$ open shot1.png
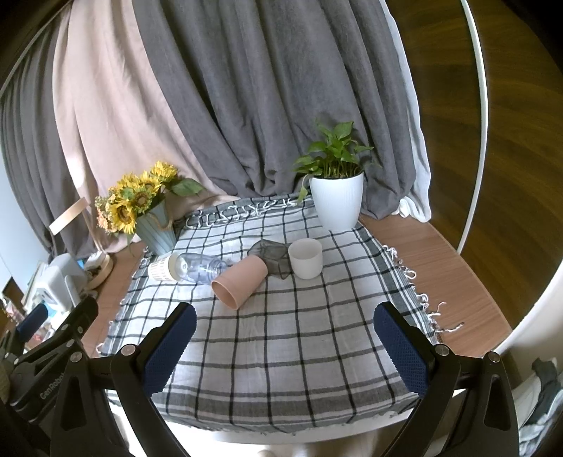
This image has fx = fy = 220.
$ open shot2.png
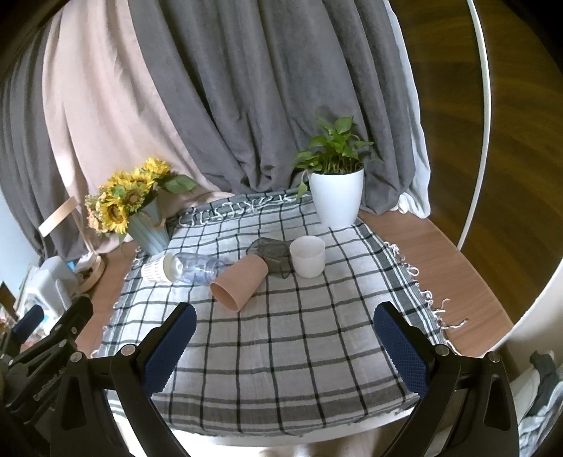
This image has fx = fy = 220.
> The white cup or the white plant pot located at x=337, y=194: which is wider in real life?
white plant pot
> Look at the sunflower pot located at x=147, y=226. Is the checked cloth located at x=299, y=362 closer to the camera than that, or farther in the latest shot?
closer
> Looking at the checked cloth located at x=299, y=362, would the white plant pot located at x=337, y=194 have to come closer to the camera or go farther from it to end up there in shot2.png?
closer
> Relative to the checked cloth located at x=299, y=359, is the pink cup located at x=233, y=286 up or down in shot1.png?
up
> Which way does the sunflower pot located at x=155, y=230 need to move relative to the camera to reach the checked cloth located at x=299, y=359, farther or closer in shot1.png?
closer
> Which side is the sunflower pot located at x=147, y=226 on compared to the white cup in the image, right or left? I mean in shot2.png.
left
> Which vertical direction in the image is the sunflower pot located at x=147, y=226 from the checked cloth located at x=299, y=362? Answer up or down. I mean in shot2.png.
up
